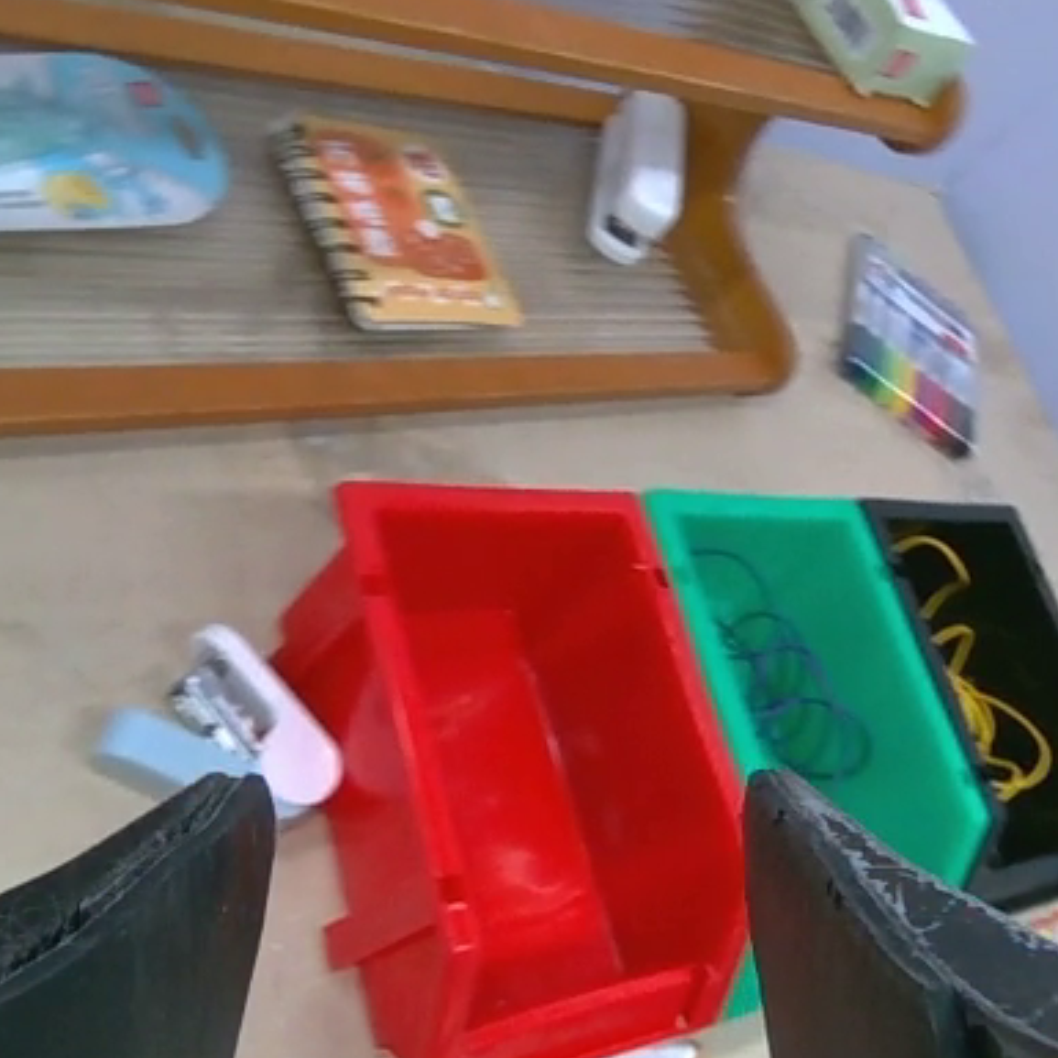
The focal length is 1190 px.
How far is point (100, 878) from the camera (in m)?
0.102
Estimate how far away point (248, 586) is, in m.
0.408
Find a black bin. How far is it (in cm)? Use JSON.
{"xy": [1053, 823], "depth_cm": 54.5}
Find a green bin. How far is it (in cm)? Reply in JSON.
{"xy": [776, 561], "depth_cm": 49.1}
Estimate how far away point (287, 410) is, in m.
0.424
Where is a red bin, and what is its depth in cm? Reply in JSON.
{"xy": [485, 655], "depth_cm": 45.0}
